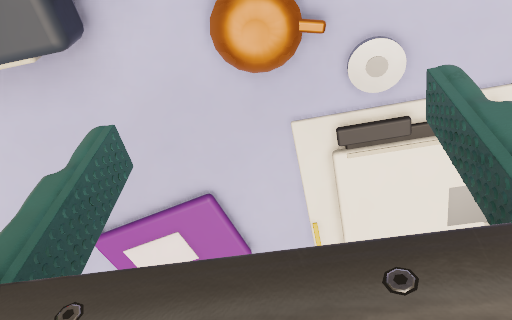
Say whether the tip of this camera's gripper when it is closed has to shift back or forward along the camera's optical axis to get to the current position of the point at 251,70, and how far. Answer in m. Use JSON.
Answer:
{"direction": "forward", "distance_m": 0.107}

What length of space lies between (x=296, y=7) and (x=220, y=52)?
5.2cm

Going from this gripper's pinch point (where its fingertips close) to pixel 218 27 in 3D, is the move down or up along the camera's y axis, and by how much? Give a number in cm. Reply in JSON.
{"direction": "up", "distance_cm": 6.3}

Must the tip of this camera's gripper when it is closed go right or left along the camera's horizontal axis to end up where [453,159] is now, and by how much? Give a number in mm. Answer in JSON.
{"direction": "right", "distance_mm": 54}

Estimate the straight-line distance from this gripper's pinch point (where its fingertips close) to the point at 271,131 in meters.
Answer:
0.144

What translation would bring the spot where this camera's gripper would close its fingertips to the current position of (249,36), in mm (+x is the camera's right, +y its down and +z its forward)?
(-8, -58, 92)

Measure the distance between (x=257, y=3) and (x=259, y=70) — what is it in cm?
4.1

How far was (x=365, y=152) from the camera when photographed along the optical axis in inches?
11.43

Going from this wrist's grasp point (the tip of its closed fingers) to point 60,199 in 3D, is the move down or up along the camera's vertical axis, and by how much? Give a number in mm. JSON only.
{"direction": "down", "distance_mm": 25}

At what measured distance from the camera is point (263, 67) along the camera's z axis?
0.256 m

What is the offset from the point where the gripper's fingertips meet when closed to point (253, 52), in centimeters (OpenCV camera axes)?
(-0.5, -5.0, 9.6)

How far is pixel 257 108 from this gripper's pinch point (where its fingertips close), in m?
0.136

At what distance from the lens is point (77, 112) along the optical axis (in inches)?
11.54

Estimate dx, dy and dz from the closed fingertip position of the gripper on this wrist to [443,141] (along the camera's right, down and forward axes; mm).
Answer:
(55, 8, -21)

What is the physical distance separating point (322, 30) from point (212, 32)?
65 millimetres

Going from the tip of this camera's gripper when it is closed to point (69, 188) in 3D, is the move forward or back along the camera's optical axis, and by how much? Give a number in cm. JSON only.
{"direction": "back", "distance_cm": 2.9}

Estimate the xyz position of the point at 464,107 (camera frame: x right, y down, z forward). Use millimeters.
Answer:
(57, -14, 114)

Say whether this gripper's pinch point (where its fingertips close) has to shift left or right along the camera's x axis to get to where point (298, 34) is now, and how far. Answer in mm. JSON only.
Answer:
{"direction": "right", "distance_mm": 21}

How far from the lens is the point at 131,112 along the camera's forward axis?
0.957 feet

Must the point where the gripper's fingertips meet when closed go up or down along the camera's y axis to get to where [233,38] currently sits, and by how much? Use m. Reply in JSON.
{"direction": "up", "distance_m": 0.057}
